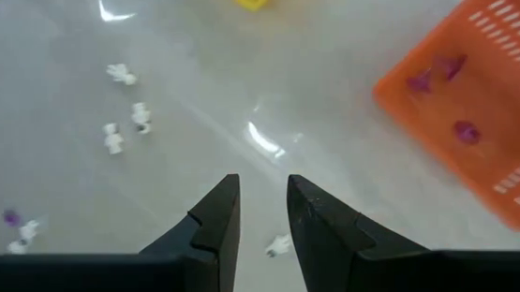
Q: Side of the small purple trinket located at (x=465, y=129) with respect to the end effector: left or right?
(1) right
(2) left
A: (1) right
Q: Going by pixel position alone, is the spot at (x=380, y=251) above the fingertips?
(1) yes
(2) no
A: (2) no
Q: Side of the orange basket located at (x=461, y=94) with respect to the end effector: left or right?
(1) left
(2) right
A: (2) right
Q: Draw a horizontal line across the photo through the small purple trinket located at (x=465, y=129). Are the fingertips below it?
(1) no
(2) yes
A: (2) yes
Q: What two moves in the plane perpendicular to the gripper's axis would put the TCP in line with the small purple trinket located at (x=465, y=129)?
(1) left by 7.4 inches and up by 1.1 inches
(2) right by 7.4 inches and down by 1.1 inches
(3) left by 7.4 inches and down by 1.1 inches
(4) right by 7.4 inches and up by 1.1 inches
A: (2) right by 7.4 inches and down by 1.1 inches
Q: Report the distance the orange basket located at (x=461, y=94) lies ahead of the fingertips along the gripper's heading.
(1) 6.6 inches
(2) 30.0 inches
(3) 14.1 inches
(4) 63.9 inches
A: (1) 6.6 inches
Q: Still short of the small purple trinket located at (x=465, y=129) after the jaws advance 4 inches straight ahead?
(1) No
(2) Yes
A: (2) Yes
